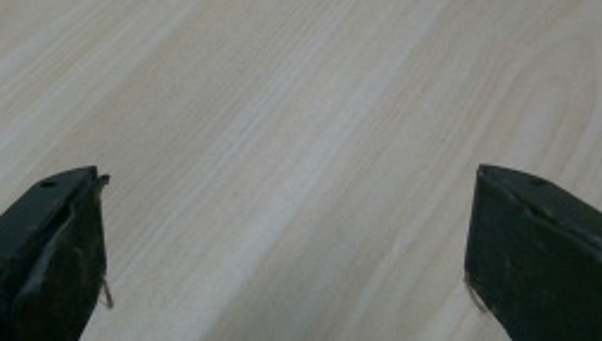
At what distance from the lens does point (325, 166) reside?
0.167 m

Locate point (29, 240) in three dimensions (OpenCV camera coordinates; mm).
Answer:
(-38, 10, 69)

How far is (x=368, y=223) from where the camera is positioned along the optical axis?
15.9 centimetres

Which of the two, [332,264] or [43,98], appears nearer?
[332,264]

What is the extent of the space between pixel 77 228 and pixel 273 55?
12.2 centimetres

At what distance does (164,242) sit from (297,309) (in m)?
0.044

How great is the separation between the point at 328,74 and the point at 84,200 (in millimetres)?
116

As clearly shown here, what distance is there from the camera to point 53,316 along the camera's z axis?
7.3 centimetres

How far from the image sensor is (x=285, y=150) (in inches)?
6.68

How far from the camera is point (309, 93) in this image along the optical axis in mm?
180

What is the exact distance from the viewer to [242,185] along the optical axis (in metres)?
0.164

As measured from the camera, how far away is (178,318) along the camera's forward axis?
0.473ft

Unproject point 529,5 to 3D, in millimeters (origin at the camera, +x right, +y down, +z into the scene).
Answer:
(85, -62, 200)

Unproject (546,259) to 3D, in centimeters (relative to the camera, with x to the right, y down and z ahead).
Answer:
(3.6, 1.3, 8.1)

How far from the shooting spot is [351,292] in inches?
5.86

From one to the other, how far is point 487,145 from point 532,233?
94mm

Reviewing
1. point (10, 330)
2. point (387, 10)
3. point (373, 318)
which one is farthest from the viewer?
point (387, 10)

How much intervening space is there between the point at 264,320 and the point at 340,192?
4.6 centimetres

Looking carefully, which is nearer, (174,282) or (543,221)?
(543,221)

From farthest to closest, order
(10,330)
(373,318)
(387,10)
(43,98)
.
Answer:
1. (387,10)
2. (43,98)
3. (373,318)
4. (10,330)

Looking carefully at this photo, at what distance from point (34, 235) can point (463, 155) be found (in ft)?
0.443

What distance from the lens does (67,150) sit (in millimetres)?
168

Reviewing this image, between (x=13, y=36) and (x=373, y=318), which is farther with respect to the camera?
(x=13, y=36)
